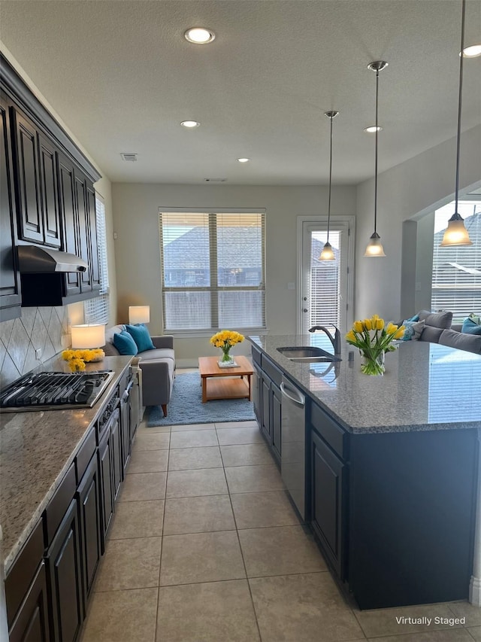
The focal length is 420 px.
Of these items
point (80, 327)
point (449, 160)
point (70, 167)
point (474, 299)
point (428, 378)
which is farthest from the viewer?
point (474, 299)

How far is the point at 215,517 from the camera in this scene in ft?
8.72

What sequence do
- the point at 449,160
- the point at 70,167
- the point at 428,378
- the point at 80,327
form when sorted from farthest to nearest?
the point at 449,160
the point at 80,327
the point at 70,167
the point at 428,378

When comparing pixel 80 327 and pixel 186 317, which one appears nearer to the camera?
pixel 80 327

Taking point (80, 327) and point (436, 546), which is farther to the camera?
point (80, 327)

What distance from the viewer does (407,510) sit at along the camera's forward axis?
1.78 meters

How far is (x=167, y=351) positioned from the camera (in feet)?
19.0

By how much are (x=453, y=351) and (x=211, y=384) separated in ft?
10.3

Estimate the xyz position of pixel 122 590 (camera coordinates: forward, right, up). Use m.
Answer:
(2.05, -0.58, -1.32)

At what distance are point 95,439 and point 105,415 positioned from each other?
0.29 metres

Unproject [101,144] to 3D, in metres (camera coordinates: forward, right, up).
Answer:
(4.48, -1.49, 1.89)

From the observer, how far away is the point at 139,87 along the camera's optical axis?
312 cm

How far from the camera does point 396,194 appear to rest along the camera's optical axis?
567 centimetres

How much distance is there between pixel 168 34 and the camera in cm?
244

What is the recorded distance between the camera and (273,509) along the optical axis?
2738mm

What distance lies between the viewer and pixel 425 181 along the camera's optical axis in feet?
16.4

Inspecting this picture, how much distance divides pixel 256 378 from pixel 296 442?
58.1 inches

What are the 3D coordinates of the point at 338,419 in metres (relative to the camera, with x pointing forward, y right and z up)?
(1.77, 0.42, -0.42)

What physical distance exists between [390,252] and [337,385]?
4.19m

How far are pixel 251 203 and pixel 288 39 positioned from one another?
4.30 metres

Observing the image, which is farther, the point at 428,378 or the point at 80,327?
the point at 80,327

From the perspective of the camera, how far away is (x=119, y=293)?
664 centimetres

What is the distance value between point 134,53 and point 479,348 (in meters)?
3.72
